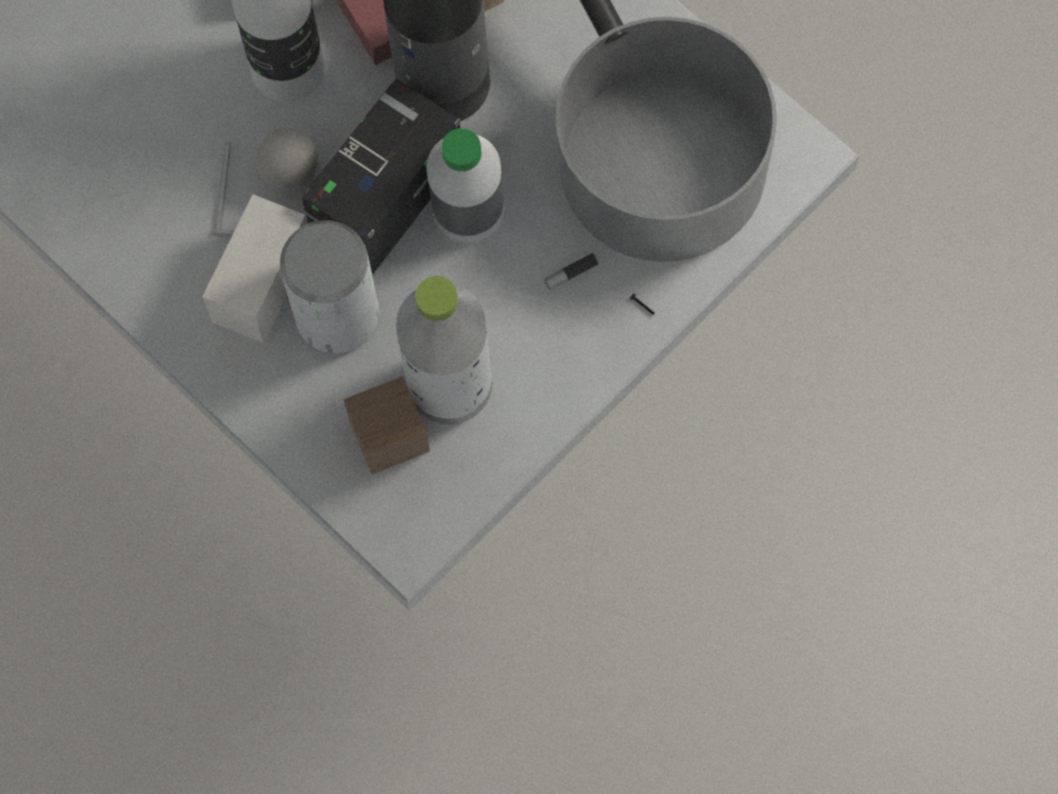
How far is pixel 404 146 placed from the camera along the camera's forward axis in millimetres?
2192

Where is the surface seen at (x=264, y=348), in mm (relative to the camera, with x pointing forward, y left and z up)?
(2222, 208, 38)

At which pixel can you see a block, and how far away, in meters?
(252, 270), 2.181 meters

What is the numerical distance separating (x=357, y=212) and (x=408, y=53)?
12.8 centimetres

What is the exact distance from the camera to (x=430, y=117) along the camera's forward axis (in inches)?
86.59

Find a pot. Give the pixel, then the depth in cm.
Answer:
(663, 135), 226.7 cm

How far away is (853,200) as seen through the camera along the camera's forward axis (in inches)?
121.70

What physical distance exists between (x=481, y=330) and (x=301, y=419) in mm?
204

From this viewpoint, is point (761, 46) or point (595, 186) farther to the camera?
point (761, 46)

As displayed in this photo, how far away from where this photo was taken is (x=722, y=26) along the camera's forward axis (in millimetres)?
3161

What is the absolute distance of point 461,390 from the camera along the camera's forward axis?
2.127m

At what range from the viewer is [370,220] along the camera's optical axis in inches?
85.57

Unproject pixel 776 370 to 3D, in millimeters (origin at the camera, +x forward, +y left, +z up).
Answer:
(3031, -265, 29)

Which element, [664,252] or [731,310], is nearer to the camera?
[664,252]

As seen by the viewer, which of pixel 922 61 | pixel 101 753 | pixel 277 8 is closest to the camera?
pixel 277 8

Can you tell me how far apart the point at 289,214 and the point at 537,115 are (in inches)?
8.94

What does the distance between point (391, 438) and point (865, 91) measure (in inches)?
45.58

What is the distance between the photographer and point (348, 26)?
2309mm

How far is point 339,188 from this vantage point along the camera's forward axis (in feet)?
7.160
